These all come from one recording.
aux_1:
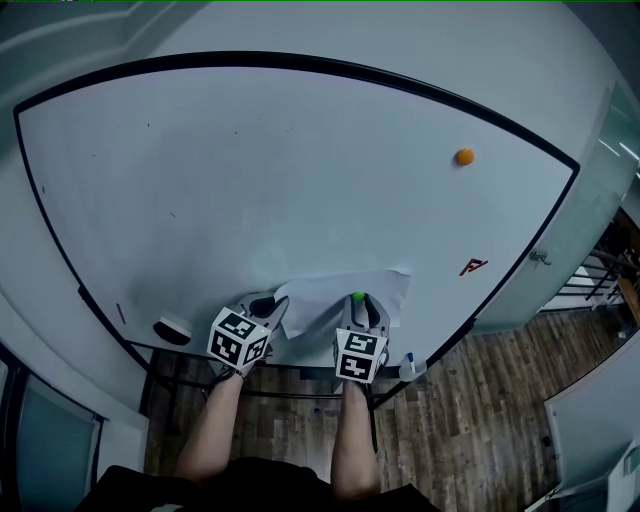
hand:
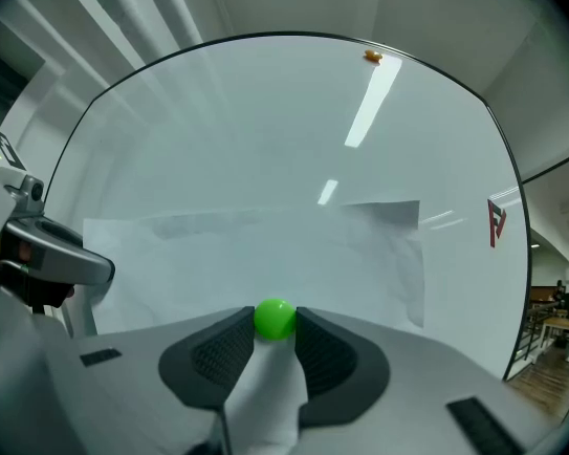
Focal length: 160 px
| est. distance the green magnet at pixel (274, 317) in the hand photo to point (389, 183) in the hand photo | 14.0cm |
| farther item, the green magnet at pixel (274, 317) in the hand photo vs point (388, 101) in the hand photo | point (388, 101) in the hand photo |
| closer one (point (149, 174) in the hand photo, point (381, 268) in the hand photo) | point (381, 268) in the hand photo |
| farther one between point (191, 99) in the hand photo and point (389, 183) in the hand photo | point (191, 99) in the hand photo |
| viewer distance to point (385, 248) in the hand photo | 11.0cm |
